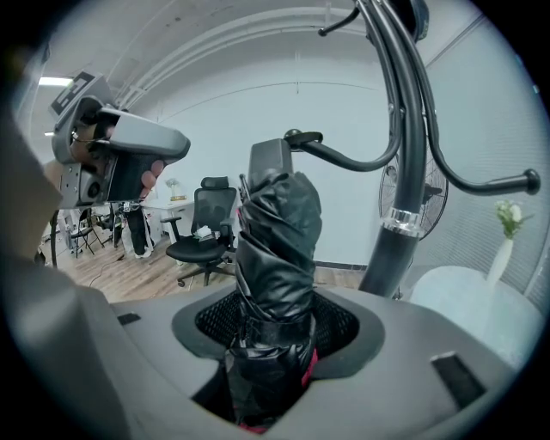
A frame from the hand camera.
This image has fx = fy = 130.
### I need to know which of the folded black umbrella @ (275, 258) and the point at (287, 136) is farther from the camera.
Probably the point at (287, 136).

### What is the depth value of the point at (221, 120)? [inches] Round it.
53 inches, roughly.

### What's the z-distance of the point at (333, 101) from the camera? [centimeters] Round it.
About 106 centimeters.

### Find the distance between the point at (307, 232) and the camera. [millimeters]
It's about 84 millimeters away.

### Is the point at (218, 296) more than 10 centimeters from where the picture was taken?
no

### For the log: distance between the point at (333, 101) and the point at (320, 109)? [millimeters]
I'd say 181 millimeters.

